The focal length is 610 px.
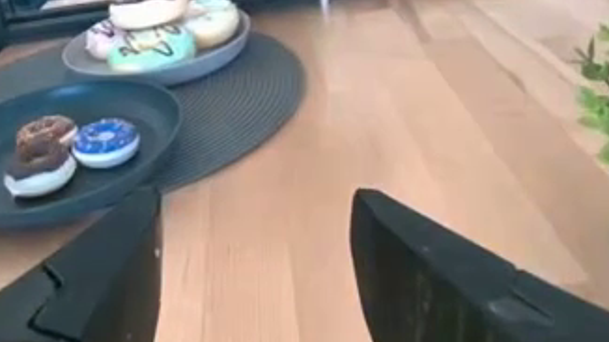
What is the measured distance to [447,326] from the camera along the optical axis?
7.9 centimetres

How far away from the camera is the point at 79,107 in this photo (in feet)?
1.584

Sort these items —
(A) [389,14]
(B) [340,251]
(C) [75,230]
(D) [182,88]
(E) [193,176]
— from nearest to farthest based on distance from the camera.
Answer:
(B) [340,251], (C) [75,230], (E) [193,176], (D) [182,88], (A) [389,14]

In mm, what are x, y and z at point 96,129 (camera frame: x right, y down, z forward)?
(-152, -30, 424)

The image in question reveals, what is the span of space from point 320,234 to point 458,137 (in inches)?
5.32

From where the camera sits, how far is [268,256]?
0.341 m

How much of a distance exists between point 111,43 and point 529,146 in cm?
36.5

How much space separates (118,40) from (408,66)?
264 mm

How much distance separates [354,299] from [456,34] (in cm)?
35.4

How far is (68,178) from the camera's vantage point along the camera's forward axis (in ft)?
1.291

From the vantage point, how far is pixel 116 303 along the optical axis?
7.4 cm

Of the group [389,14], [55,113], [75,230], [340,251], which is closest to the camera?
[340,251]

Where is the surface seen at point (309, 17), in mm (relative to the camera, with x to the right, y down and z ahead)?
(4, -167, 665)

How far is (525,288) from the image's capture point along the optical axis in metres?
0.078

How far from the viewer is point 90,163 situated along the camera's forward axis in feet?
1.334

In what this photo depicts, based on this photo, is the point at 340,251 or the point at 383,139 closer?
the point at 340,251

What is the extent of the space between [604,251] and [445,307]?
0.929ft

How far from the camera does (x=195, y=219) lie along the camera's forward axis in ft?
1.225

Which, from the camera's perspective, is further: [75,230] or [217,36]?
[217,36]

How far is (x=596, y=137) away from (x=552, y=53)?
13.6 cm

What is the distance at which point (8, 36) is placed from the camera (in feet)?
2.281

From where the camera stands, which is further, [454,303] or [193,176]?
[193,176]

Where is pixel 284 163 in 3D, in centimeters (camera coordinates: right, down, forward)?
(-1.5, -0.5, 42.1)
